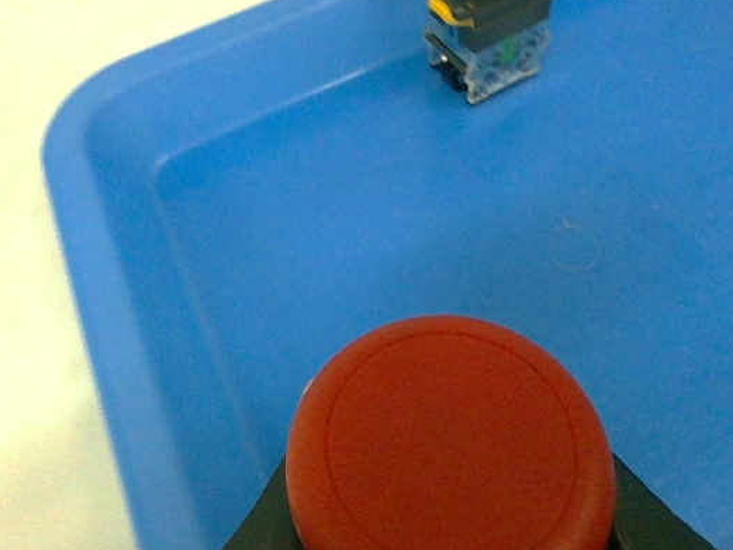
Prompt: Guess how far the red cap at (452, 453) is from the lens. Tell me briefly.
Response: From the viewpoint of this photo, the red cap at (452, 453) is 6.7 centimeters away.

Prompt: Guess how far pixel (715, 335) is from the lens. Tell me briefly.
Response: From the viewpoint of this photo, pixel (715, 335) is 15.8 centimeters away.

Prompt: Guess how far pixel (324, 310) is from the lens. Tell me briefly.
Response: From the viewpoint of this photo, pixel (324, 310) is 17.6 centimeters away.

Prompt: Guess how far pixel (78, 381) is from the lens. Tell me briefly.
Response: From the viewpoint of this photo, pixel (78, 381) is 17.3 centimeters away.

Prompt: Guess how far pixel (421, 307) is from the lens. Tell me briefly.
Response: From the viewpoint of this photo, pixel (421, 307) is 17.3 centimeters away.

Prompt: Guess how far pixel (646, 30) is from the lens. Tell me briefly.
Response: From the viewpoint of this photo, pixel (646, 30) is 22.2 centimeters away.

